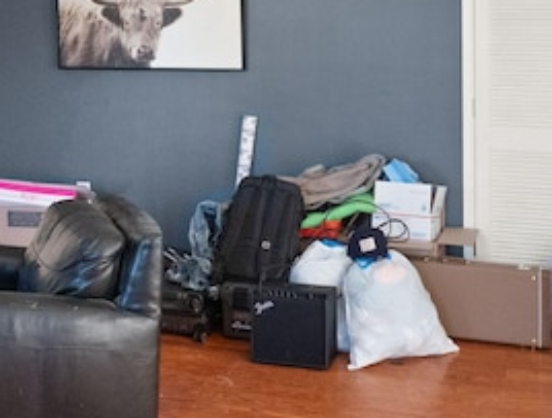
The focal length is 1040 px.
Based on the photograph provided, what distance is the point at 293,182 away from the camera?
5.44m

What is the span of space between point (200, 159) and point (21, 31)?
4.63 ft

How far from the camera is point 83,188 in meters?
6.09

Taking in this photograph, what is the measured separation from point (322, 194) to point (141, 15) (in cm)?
157

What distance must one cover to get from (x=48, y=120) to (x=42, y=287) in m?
3.00

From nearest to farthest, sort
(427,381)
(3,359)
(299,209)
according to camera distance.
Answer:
(3,359) < (427,381) < (299,209)

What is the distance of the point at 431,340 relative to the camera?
4.74 m

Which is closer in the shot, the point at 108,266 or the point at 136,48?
the point at 108,266

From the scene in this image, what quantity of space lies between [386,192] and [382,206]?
8 centimetres

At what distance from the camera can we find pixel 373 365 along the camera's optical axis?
182 inches

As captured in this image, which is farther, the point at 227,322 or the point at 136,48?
the point at 136,48

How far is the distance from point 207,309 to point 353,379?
3.20ft

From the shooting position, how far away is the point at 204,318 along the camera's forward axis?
16.5ft

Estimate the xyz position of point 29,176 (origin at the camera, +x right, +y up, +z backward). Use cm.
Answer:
(-151, 20, -631)

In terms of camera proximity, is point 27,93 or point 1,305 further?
point 27,93

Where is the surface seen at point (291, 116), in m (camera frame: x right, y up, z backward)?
(0.08, 0.51, -5.74)

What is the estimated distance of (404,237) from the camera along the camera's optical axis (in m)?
5.18

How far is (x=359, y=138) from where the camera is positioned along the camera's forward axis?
5.63 m

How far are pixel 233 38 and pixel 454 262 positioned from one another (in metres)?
1.79

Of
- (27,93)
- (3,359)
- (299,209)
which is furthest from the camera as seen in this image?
(27,93)

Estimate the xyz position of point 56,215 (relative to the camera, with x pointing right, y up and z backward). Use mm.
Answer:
(-774, -22, -3641)

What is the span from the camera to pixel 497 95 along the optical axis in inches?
212

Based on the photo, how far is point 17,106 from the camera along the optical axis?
6.32m
